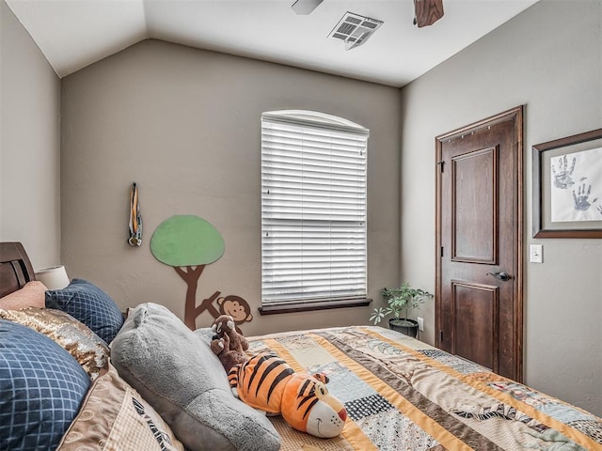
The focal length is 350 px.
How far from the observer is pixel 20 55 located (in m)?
1.83

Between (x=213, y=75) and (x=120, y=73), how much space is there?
2.26 ft

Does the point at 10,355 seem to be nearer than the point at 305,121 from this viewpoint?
Yes

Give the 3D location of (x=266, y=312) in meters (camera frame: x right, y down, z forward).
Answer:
(-0.30, 0.75, 3.02)

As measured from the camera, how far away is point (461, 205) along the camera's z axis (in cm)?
291

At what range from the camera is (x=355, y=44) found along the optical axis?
105 inches

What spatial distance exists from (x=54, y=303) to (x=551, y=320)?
2.71 meters

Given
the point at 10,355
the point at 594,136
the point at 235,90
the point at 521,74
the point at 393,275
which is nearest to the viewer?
the point at 10,355

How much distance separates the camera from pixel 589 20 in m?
2.05

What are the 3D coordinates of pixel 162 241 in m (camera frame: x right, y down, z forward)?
(-1.09, 0.13, 2.74)

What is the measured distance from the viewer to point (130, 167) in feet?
8.75

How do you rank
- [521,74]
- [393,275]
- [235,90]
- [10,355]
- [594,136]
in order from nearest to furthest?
[10,355], [594,136], [521,74], [235,90], [393,275]

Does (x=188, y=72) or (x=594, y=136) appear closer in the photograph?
(x=594, y=136)

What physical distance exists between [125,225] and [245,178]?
1.01 m

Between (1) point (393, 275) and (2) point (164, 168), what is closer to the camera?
(2) point (164, 168)

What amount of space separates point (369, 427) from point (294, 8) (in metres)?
2.13

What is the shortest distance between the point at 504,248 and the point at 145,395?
2498 mm

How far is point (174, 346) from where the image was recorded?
1092 millimetres

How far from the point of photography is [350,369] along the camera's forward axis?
165 centimetres

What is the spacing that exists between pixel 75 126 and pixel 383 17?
7.65ft

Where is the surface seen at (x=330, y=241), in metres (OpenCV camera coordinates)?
(0.28, 0.16, 3.35)

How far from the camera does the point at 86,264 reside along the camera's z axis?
101 inches

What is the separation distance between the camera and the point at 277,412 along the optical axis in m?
1.18
